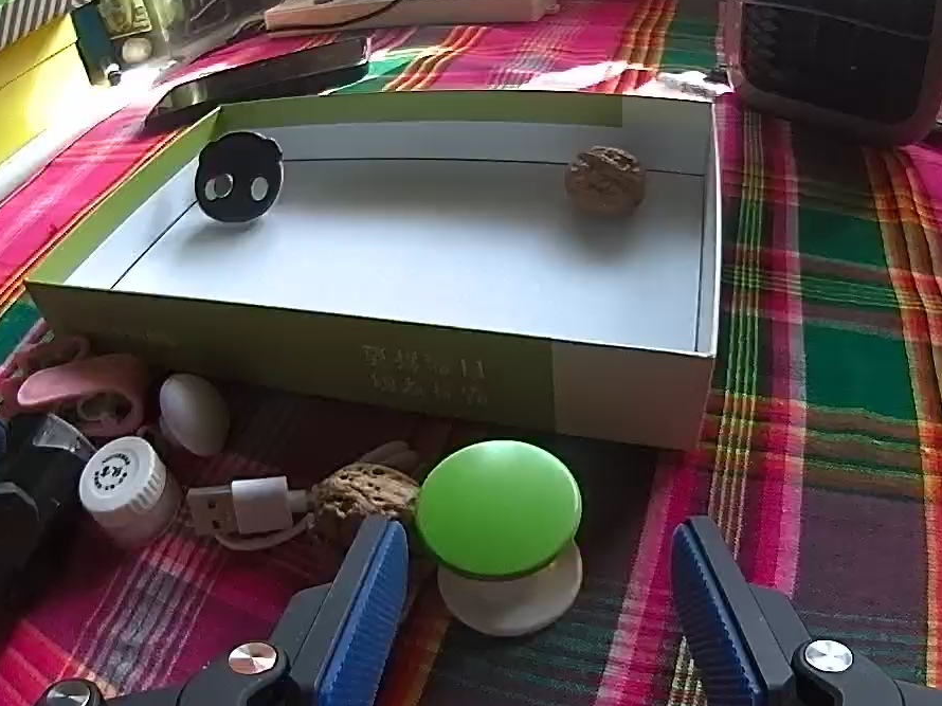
To get to the shallow green box near [422, 266], must the walnut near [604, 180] move right or left in the picture?
Answer: left
Quick one: the walnut wider than 5 centimeters?
Answer: no
